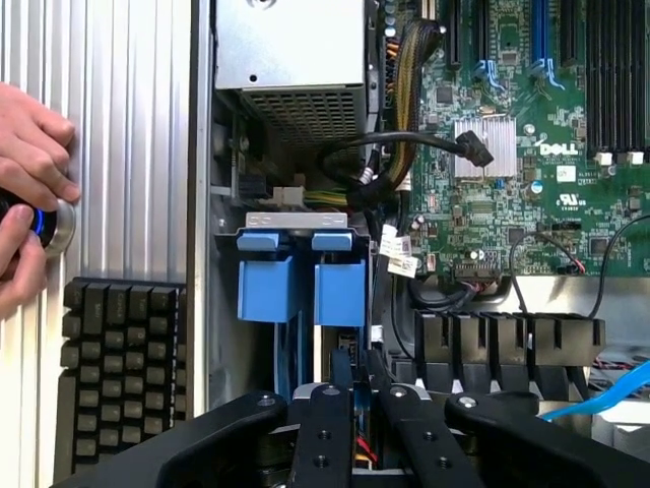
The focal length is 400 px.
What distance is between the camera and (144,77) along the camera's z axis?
0.35 meters

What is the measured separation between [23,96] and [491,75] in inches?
14.63

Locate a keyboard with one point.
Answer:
[123,367]

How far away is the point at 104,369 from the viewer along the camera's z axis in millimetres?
313

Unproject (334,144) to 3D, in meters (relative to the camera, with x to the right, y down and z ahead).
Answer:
(0.006, -0.060, 0.232)

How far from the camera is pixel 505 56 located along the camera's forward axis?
29.2cm

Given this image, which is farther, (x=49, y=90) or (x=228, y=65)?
(x=49, y=90)

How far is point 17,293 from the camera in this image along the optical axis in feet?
1.00

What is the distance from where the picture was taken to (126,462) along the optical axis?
0.08m

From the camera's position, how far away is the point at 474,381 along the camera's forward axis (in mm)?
217

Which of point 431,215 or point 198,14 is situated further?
point 431,215

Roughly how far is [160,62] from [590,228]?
37.0 centimetres

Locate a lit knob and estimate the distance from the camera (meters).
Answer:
(56, 227), 0.331 meters

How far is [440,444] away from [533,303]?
0.26 metres

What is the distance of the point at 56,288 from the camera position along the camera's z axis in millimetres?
351

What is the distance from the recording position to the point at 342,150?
25.0 cm

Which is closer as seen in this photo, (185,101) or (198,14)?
(198,14)

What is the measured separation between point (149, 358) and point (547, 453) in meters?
0.29

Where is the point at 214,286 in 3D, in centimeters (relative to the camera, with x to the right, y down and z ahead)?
(-4.7, 1.6, 17.0)
